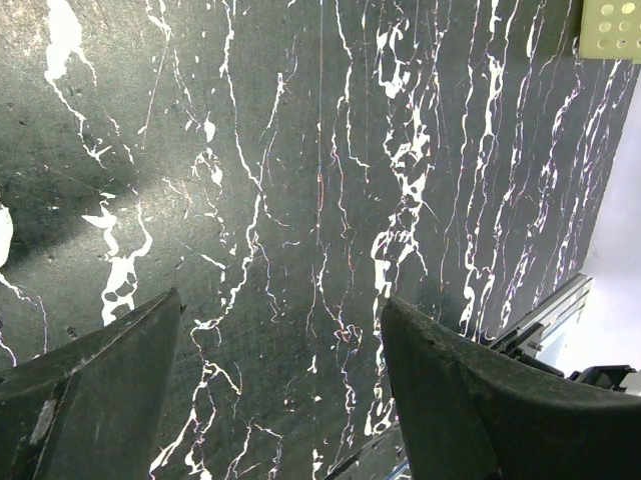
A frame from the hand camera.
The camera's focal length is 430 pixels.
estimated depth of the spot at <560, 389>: 68 millimeters.
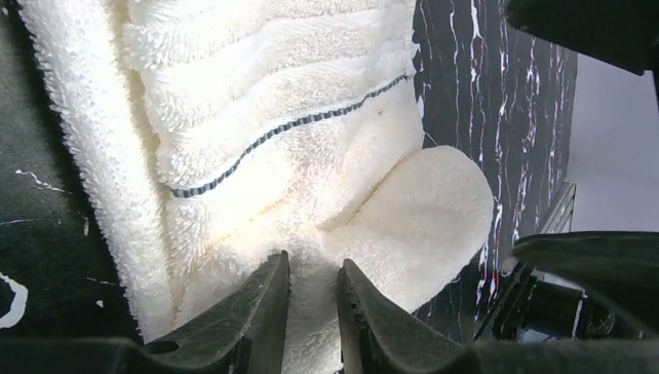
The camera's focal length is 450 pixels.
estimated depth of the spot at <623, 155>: 684 millimeters.
